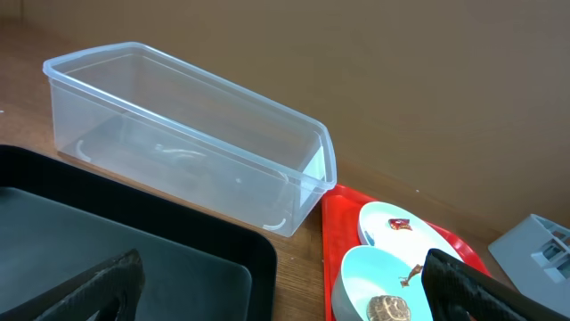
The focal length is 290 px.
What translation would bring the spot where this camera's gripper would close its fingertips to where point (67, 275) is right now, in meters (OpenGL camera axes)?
(-0.166, -0.053, -0.123)

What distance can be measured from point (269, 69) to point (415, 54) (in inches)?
10.75

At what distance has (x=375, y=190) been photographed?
572 mm

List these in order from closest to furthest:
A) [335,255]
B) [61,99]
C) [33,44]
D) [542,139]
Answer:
[61,99] → [335,255] → [33,44] → [542,139]

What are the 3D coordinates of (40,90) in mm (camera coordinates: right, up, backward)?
(-336, 97, -392)

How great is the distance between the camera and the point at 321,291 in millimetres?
315

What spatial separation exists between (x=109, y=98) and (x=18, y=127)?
0.14 metres

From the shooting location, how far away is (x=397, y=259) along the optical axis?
336 mm

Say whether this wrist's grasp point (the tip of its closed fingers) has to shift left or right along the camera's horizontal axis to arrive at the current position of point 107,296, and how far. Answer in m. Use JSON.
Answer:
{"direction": "left", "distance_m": 0.047}

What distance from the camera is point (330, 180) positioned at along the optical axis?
0.32 metres

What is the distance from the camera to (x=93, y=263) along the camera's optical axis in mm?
233

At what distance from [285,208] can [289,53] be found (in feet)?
1.10

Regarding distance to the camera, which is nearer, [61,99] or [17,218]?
[17,218]

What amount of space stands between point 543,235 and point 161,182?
61.6 cm

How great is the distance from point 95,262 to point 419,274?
0.32 meters

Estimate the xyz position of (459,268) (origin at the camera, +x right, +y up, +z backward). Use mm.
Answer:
(47, -29, -77)

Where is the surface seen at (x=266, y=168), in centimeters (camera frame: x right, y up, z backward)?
(-1.9, -0.7, -29.4)

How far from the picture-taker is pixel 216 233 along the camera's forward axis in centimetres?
28.0

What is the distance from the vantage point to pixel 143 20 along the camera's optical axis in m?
0.54

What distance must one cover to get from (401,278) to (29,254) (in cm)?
35.5

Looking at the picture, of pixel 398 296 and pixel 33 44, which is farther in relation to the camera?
pixel 33 44

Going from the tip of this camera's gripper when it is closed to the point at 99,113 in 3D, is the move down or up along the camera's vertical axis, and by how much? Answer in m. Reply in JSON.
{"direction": "up", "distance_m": 0.081}

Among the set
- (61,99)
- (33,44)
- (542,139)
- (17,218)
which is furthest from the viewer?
(542,139)

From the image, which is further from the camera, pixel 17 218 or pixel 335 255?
pixel 335 255

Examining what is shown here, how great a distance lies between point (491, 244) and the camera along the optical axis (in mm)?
572

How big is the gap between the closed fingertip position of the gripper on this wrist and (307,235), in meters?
0.29

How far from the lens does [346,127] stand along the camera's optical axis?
60.6cm
